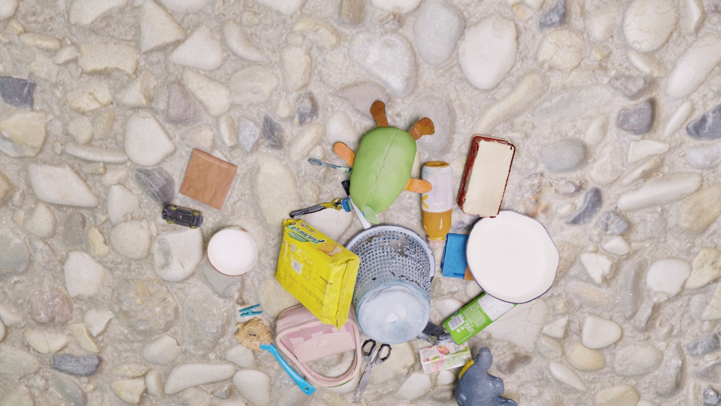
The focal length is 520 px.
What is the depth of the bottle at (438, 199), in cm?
113.7
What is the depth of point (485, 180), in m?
1.073
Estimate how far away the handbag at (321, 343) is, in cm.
124.5
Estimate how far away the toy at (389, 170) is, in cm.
109.1
